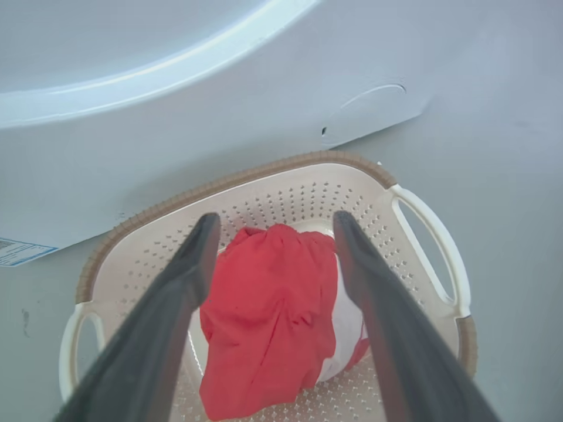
Q: Estimate the camera's range to the cream basket at 295,187.
A: 0.19 metres
B: 0.31 metres
C: 0.12 metres
A: B: 0.31 metres
Q: Assess if pixel 545,214 is at a larger distance from the camera than the clothes at 270,316.
A: Yes
B: No
A: A: Yes
Q: Of pixel 69,173 and pixel 497,152, which one is farther from the camera?
A: pixel 69,173
B: pixel 497,152
A: B: pixel 497,152
Q: how far away is pixel 562,61 from the camera in this shot
A: 0.26 metres
B: 0.79 metres
C: 0.45 metres
D: 0.15 metres
A: C: 0.45 metres
Q: what is distance of pixel 95,56 to the camera
A: 0.18 metres
B: 0.29 metres
A: A: 0.18 metres
Q: From this vantage point, how far off is pixel 321,336?
A: 0.43 metres
B: 0.19 metres
C: 0.29 metres
D: 0.13 metres
A: C: 0.29 metres
Q: Say whether pixel 455,33 is located less than 0.16 metres from the camera that shot this.
A: No
B: Yes
A: A: No
